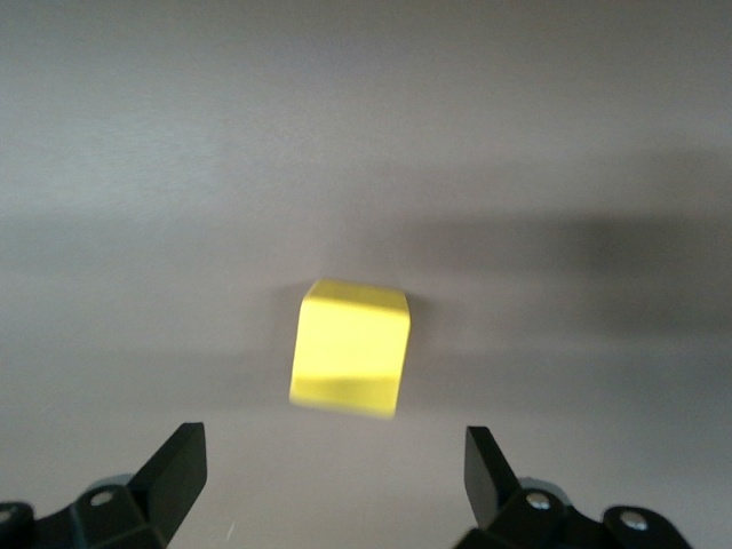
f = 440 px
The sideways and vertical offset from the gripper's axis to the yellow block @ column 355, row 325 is 5 millimetres right and 35 millimetres up.
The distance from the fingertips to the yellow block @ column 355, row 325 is 49 millimetres.
